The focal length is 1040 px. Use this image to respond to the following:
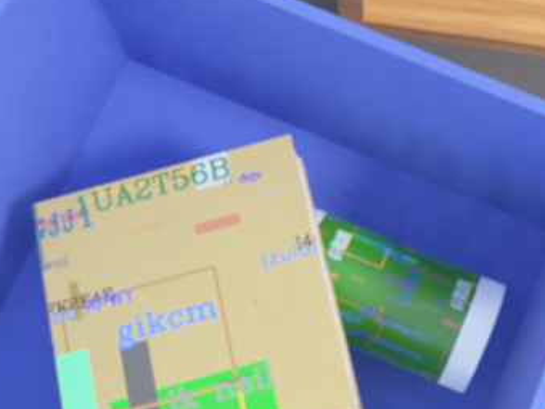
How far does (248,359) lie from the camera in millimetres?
512

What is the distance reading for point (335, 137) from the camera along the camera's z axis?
63.5 centimetres

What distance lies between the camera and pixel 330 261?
1.837 ft

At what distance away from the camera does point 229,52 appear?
577mm

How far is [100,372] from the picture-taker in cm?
52.6

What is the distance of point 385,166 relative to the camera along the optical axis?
0.640 metres

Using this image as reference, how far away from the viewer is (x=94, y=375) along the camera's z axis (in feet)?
1.726
